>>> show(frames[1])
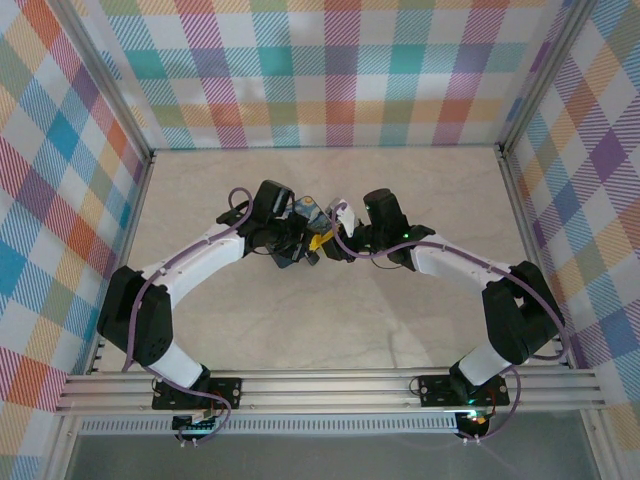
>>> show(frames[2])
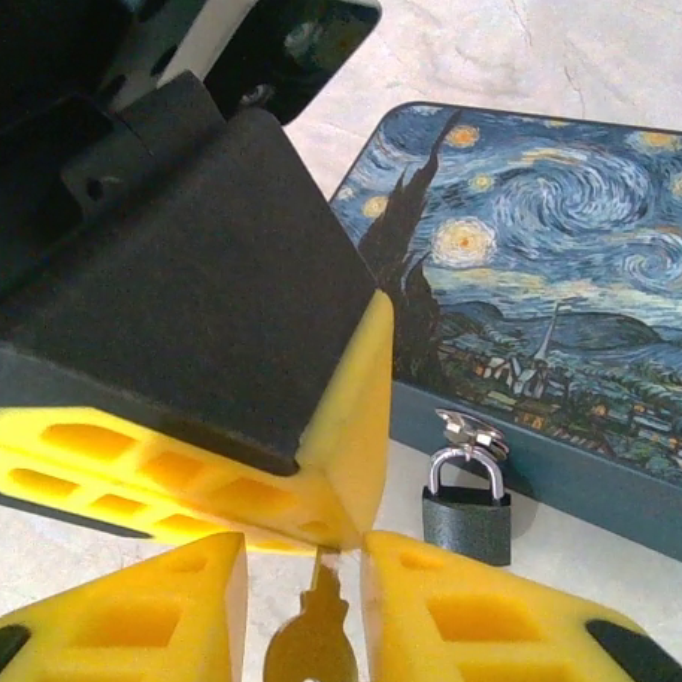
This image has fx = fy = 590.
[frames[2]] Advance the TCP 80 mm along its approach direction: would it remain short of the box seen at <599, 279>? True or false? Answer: True
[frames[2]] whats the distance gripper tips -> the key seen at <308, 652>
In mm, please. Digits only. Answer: 14
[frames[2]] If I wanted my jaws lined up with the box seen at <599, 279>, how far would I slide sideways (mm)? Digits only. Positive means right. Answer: 97
